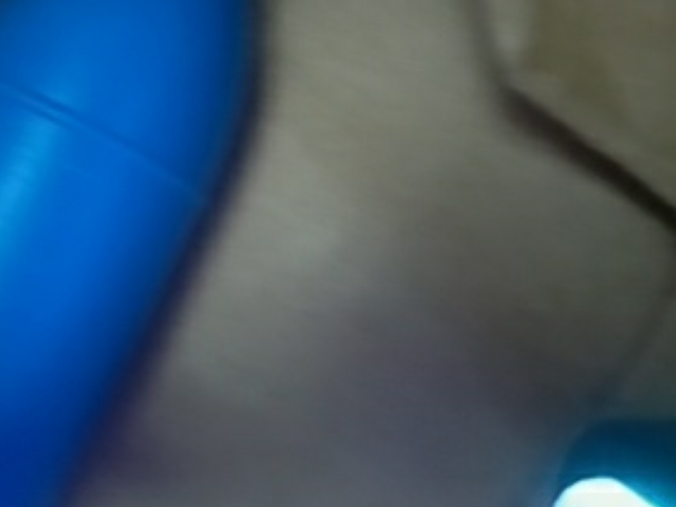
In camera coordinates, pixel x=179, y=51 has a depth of 8 cm.
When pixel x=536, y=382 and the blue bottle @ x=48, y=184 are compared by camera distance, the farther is pixel x=536, y=382.
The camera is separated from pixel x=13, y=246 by 8 cm.
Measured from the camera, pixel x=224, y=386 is 10 cm away.
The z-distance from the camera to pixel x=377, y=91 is 11 cm.
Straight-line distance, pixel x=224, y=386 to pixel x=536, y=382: 4 cm.
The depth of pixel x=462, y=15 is 11 cm.
